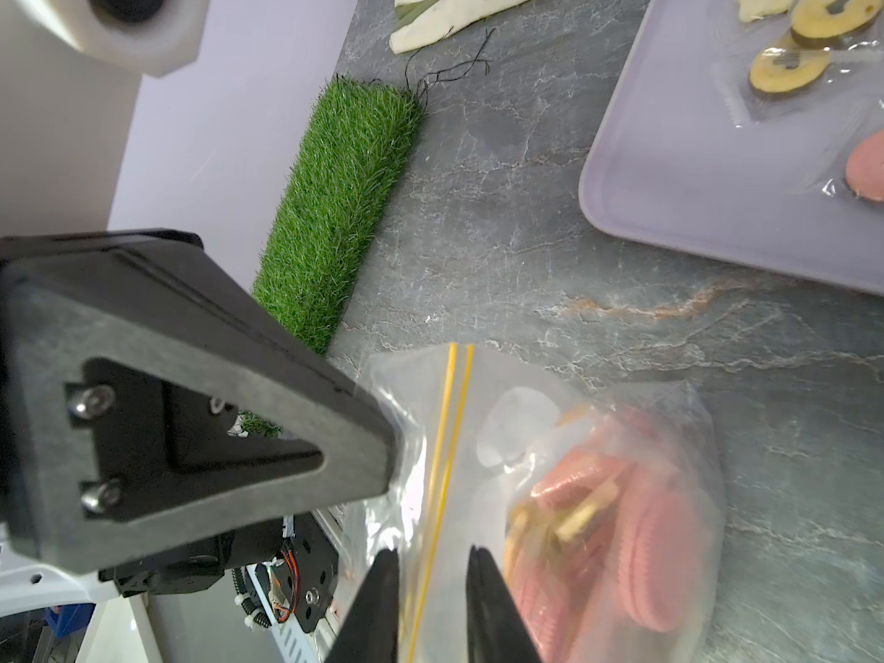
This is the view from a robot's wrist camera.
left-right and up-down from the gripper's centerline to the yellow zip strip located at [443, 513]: 0.1 inches right, then 0.7 inches up
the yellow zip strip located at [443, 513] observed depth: 3.4 inches
